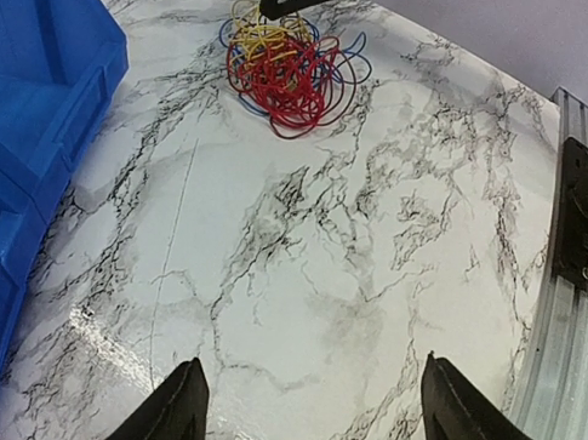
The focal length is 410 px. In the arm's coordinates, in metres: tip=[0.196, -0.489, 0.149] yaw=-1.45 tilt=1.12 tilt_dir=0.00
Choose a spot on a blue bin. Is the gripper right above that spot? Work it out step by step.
Blue bin: at (21, 63)
Where the gripper would land: (259, 417)
Error right in the image ≈ -0.231 m
Error up in the image ≈ 0.238 m
Image right, in the arm's axes = (cos(yaw), sin(yaw)) = (cos(-1.45), sin(-1.45)) = (0.121, -0.993)
Image up, in the arm's axes = (-sin(yaw), cos(yaw)) = (0.993, 0.121)
Move = error right × image right + error up × image up = -0.231 × (0.121, -0.993) + 0.238 × (0.993, 0.121) = (0.208, 0.258) m
Goal = tip + move = (0.196, -0.489) + (0.208, 0.258) = (0.404, -0.231) m
Length of the move = √(0.208² + 0.258²) = 0.331 m
Lined up (within 0.02 m)? 0.331 ≥ 0.02, so no
